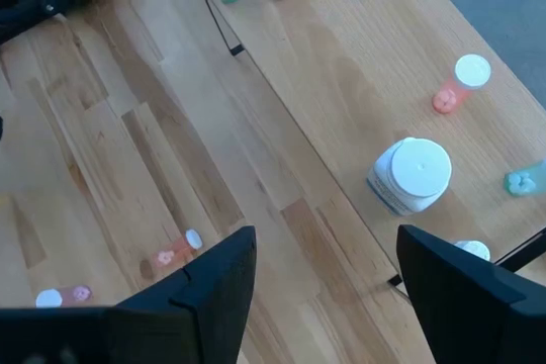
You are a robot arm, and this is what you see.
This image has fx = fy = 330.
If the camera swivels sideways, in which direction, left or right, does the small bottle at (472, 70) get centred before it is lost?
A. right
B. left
A. right
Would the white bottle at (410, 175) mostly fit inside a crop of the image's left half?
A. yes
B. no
B. no
